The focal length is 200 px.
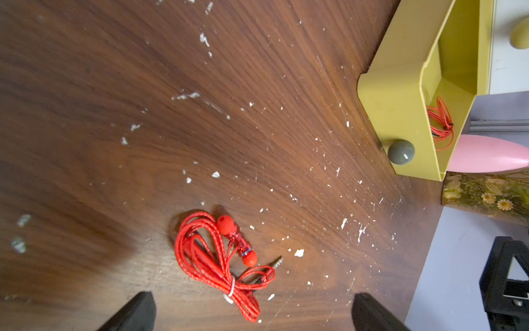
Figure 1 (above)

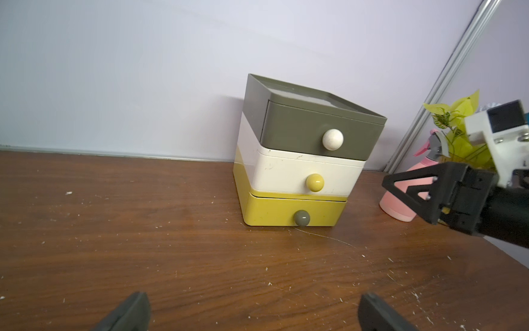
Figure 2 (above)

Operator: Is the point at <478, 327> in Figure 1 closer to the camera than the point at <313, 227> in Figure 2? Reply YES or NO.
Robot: NO.
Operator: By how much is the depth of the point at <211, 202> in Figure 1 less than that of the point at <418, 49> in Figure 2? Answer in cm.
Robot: 51.6
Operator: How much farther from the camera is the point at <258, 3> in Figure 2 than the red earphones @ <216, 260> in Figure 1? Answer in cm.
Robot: 31.5
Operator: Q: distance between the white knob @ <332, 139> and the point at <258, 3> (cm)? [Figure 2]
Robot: 34.1
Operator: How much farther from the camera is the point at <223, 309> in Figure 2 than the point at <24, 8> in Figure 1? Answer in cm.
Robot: 15.5
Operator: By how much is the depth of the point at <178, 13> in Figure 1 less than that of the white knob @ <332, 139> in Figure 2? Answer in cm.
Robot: 19.2
